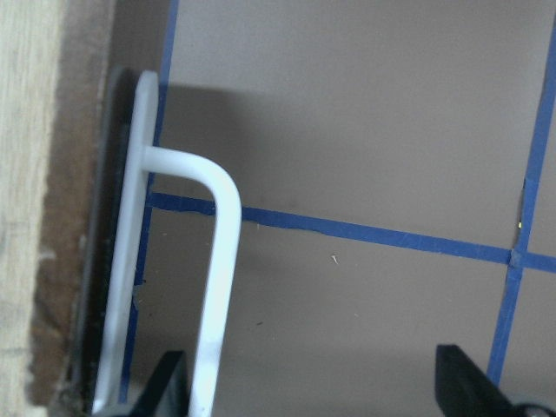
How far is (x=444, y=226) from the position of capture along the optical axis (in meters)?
0.257

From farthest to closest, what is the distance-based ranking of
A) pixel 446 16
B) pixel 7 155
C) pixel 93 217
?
pixel 446 16 → pixel 7 155 → pixel 93 217

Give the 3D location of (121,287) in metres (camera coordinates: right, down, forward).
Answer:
(-0.043, 0.021, 0.110)

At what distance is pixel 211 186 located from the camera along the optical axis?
0.121m

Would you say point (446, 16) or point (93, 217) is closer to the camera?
point (93, 217)

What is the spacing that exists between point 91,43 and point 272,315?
0.674ft

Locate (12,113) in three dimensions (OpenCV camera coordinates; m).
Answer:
(-0.095, -0.035, 0.143)

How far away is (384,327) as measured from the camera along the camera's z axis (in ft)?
0.856

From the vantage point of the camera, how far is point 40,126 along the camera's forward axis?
0.145m

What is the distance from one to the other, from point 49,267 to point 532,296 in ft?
0.919

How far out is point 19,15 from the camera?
0.141 meters

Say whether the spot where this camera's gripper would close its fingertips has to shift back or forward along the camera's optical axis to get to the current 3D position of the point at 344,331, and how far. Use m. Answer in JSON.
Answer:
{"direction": "forward", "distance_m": 0.100}

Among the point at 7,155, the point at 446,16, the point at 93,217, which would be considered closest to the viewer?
the point at 93,217

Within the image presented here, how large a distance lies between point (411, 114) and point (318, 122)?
58 millimetres

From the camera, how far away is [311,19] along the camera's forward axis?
0.245 m

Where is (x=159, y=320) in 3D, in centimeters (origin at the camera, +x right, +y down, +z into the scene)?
(-7.6, 7.0, 25.7)

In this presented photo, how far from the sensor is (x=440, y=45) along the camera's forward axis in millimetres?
248

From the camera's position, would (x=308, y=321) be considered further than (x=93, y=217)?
Yes

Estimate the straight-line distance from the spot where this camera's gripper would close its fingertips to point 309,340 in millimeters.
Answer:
104

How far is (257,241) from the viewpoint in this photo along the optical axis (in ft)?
0.836

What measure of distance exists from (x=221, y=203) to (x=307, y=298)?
15.3 centimetres

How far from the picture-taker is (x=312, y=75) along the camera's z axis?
24.7cm

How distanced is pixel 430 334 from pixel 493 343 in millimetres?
43

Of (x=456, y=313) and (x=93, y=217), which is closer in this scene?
(x=93, y=217)

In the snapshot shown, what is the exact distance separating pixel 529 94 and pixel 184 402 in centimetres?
26.0

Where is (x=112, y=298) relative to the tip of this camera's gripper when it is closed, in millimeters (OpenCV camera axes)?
(-56, -34, -53)

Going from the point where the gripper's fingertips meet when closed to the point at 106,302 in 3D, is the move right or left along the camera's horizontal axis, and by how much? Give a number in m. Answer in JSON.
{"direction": "left", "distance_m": 0.058}
